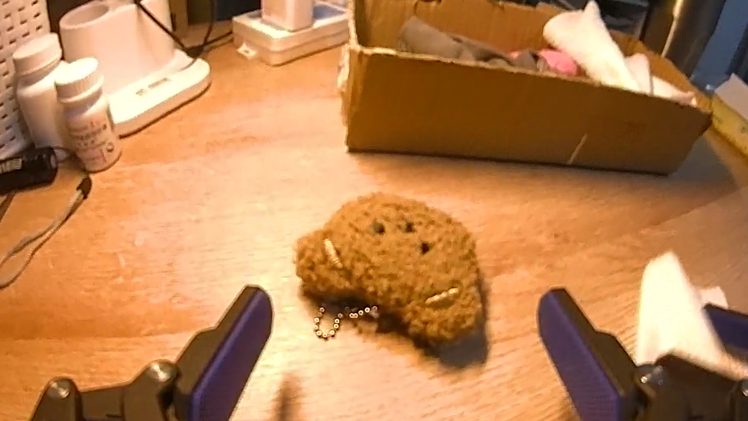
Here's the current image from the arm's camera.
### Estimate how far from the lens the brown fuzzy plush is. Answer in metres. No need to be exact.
0.14

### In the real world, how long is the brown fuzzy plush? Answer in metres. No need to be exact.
0.07

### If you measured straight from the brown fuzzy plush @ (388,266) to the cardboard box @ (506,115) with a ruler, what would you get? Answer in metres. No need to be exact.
0.12

